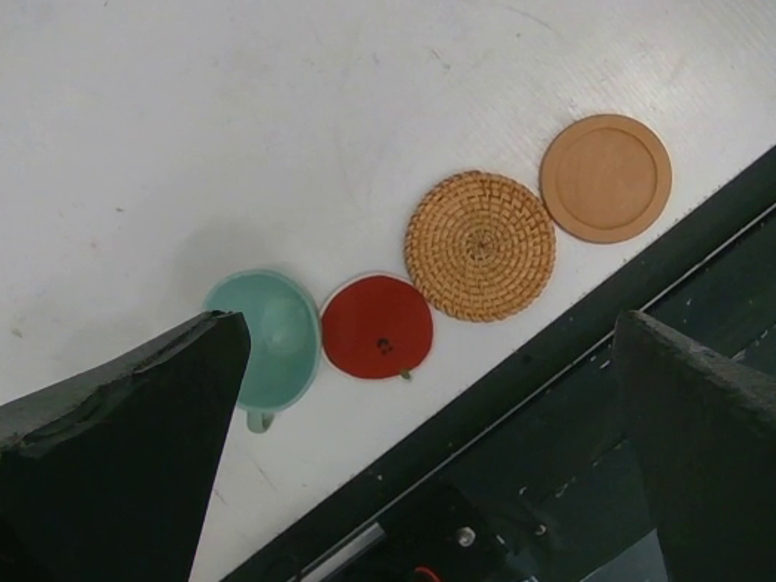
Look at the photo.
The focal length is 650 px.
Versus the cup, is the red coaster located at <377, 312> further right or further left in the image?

Right

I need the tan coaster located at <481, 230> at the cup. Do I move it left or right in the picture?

Left

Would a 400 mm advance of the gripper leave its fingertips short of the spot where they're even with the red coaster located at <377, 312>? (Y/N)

N

